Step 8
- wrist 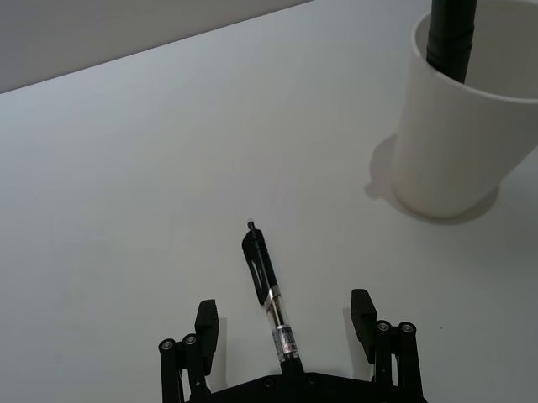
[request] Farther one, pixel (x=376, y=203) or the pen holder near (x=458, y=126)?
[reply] pixel (x=376, y=203)
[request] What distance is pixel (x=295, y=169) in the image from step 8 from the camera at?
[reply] about 26.9 centimetres
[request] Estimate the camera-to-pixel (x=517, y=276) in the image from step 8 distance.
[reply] about 21.0 centimetres
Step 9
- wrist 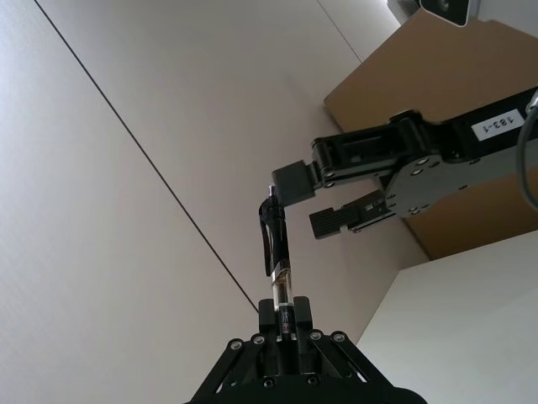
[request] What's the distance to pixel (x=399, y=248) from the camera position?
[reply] about 93.2 centimetres
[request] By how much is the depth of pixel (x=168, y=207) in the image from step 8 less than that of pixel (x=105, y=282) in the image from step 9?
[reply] 23.2 centimetres
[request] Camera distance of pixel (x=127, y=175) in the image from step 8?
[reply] about 27.5 centimetres
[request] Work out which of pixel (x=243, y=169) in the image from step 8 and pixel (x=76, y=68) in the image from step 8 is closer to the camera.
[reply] pixel (x=243, y=169) in the image from step 8
